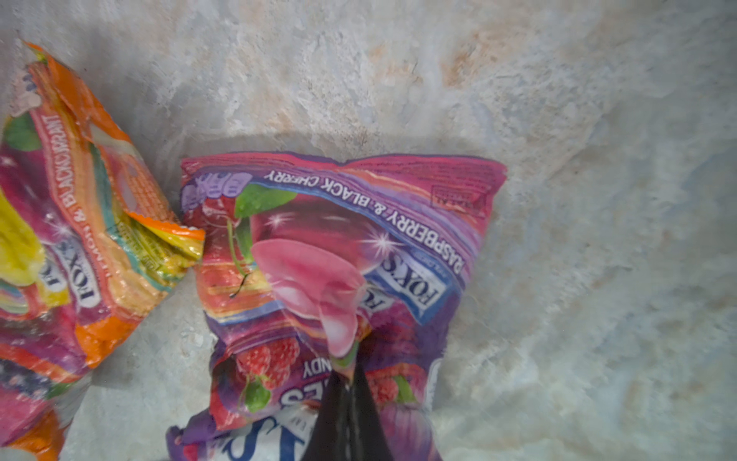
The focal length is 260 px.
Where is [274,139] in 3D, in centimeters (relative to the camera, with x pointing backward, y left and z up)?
(-12.3, 3.5, 4.1)

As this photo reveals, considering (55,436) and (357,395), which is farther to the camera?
(55,436)

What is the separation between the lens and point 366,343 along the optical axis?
86 mm

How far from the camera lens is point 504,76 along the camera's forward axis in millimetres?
104

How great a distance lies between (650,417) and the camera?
0.344 feet

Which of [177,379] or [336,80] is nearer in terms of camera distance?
[336,80]

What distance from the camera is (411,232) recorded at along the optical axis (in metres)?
0.089

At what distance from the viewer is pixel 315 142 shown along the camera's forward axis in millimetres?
120

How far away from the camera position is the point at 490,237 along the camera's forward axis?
110 mm

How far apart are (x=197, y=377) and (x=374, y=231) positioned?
129 mm

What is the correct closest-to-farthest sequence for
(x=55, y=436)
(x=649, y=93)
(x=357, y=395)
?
(x=357, y=395) → (x=649, y=93) → (x=55, y=436)

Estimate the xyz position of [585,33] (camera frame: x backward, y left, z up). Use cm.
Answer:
(-9.8, -9.0, 7.0)

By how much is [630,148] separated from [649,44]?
0.035 metres

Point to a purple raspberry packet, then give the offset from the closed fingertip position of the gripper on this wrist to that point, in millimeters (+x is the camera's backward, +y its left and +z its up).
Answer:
(359, 223), offset (5, -5, 53)

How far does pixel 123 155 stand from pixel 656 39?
0.209 meters

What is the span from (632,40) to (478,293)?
10.4cm

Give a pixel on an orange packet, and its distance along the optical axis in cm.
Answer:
(91, 247), 9.5 cm

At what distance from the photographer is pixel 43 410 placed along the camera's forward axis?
0.110 meters

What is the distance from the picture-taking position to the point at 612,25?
96 millimetres
